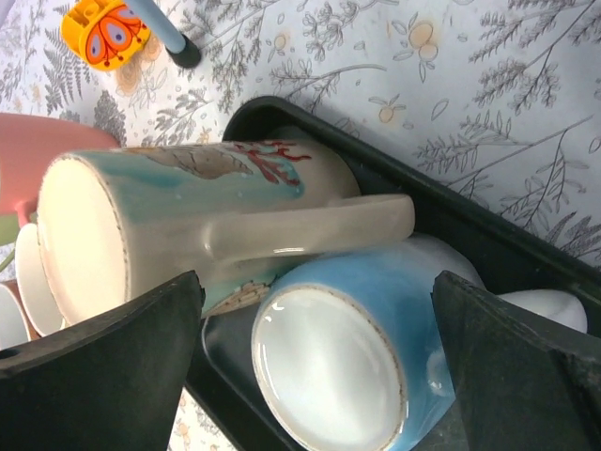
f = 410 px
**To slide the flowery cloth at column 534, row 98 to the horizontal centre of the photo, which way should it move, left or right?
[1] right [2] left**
[2]

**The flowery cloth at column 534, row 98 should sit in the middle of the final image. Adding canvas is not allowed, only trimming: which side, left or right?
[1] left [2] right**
[1]

